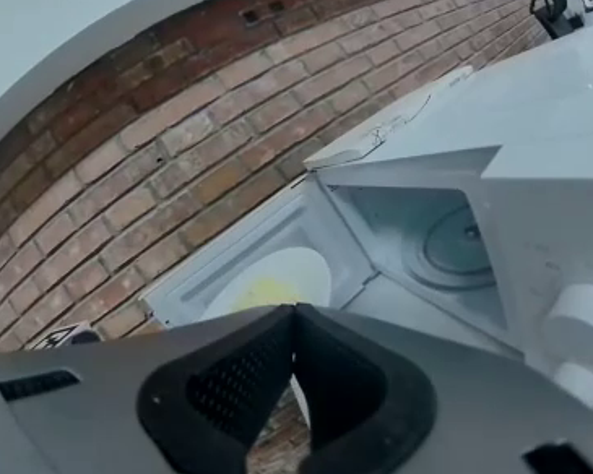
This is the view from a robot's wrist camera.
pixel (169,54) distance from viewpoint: 40.1 cm.
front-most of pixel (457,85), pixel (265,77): Pixel (457,85).
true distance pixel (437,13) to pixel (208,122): 85.7 cm.
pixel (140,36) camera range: 37.2 cm.
